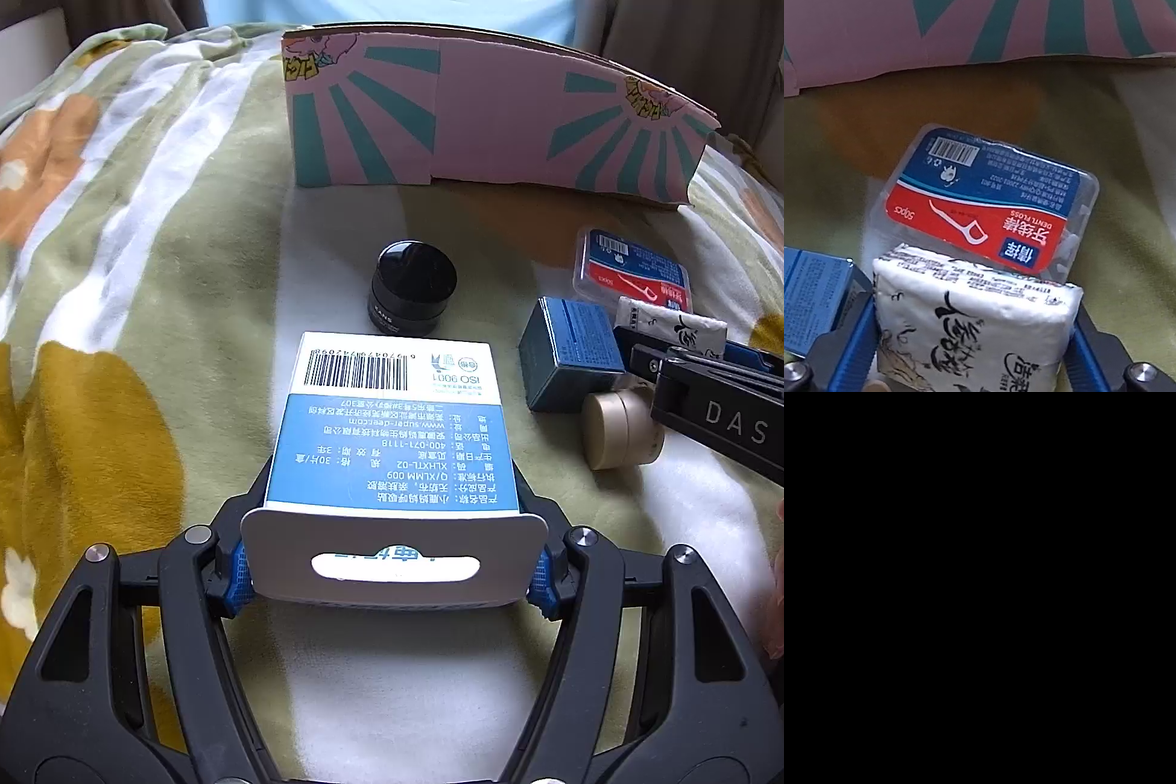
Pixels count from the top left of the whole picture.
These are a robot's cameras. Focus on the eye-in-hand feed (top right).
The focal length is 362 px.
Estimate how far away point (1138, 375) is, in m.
0.072
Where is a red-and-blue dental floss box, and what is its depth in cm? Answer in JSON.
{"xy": [994, 198], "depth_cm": 12.1}
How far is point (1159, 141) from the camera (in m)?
0.142
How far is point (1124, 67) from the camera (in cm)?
16.3
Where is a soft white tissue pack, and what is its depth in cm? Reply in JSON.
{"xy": [994, 374], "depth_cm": 9.5}
